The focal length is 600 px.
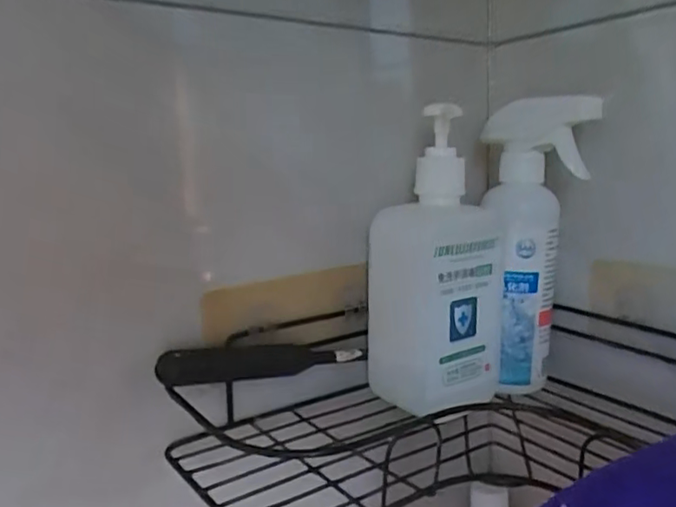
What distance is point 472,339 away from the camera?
1.275 feet

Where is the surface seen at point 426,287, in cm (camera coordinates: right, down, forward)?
(5.4, 2.1, 36.4)

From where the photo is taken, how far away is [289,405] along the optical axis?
39.6 centimetres

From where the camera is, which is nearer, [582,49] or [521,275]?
[521,275]

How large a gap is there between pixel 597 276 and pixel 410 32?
0.759 feet

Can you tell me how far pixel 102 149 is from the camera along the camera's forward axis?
30.4 centimetres

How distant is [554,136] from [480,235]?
9.3 cm

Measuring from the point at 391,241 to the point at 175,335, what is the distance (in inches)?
5.32

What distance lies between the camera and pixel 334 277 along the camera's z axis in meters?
0.408

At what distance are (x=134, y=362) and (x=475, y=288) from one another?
0.684 feet

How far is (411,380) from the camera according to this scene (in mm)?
380

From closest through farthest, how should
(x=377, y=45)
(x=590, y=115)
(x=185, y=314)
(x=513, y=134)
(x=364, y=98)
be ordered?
(x=185, y=314)
(x=590, y=115)
(x=513, y=134)
(x=377, y=45)
(x=364, y=98)

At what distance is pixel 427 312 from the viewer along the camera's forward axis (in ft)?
1.210

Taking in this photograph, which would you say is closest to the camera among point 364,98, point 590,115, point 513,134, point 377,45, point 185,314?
point 185,314

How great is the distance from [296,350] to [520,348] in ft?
0.514

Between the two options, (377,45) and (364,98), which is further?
(364,98)

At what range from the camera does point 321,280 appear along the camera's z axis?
402mm

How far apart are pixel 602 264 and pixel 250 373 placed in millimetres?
255

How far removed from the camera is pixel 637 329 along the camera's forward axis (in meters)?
0.400

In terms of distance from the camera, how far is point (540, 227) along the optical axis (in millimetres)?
406

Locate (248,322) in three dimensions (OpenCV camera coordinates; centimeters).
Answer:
(-5.5, 4.3, 37.9)

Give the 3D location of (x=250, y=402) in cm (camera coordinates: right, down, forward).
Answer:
(-5.4, 9.1, 37.5)

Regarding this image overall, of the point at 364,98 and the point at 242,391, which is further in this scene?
the point at 364,98
